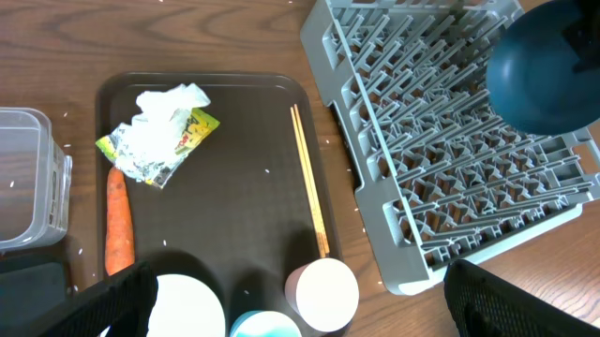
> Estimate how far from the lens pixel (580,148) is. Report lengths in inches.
24.5 inches
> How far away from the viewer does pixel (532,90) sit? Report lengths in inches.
16.2 inches
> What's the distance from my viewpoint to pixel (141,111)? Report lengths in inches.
16.5 inches
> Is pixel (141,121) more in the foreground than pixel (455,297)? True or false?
False
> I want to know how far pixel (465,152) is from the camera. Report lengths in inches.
22.3 inches
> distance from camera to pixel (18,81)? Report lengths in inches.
15.1 inches
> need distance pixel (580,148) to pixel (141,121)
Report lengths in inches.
32.1 inches
